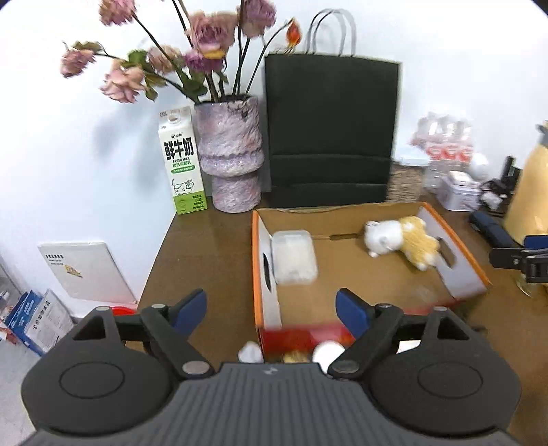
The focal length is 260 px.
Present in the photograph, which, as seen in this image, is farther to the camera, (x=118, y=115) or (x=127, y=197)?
(x=127, y=197)

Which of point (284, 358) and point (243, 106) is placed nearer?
point (284, 358)

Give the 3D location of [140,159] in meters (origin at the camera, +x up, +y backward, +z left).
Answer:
(0.181, -0.578, 0.338)

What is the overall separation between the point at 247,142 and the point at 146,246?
20.06 inches

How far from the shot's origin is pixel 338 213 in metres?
0.44

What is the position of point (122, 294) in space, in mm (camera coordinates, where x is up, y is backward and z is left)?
(-262, -890, 608)

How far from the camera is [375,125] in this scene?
433 mm

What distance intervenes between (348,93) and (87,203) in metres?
0.77

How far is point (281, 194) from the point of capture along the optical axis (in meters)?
0.52

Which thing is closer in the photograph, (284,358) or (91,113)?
(284,358)

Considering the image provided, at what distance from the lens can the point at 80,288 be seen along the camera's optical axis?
0.88m

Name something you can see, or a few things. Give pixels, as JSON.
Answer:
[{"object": "clear plastic tub", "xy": [294, 257]}]

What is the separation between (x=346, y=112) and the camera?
42.6 centimetres

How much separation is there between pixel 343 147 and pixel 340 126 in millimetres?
42

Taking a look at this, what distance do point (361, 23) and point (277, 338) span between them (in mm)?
606

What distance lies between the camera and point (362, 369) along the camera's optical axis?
0.188 feet

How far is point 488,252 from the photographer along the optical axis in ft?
1.32

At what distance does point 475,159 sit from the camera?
1.733ft
